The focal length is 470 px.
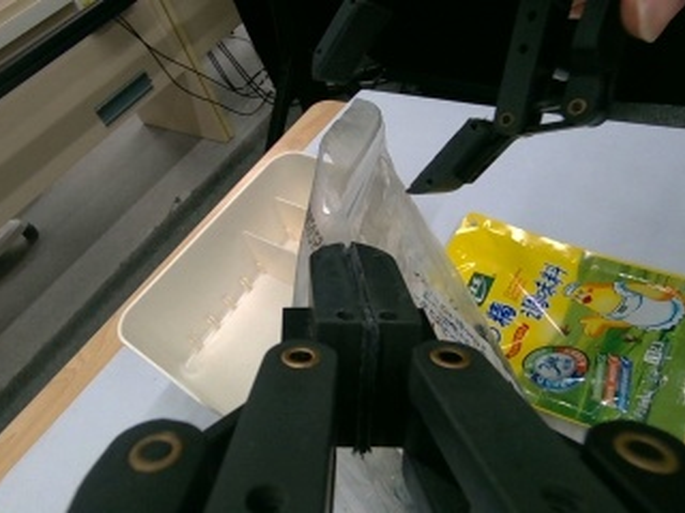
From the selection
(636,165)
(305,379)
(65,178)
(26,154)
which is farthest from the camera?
(65,178)

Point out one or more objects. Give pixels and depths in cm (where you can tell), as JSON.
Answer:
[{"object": "tray", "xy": [200, 321], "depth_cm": 42.9}, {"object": "clear film", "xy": [358, 176]}]

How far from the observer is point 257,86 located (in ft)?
6.089

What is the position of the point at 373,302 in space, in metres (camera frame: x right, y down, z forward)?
(0.006, 0.009, 0.088)

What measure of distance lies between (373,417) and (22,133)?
4.766 feet

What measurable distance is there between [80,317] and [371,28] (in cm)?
144.1

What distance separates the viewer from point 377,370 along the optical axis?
0.082 m

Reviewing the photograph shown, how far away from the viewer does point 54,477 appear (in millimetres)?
385

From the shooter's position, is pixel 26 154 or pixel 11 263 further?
pixel 11 263

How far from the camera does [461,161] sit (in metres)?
0.184

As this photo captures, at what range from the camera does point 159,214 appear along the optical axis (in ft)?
5.183

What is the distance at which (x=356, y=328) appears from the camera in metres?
0.082

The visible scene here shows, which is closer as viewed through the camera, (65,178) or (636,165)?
(636,165)

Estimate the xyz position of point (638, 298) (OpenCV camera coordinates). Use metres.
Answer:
(0.218, 0.031, 0.363)

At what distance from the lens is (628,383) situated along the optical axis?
1.065 feet

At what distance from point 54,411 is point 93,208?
1.457 metres

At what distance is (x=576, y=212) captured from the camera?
0.438m

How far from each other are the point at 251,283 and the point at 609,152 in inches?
14.68
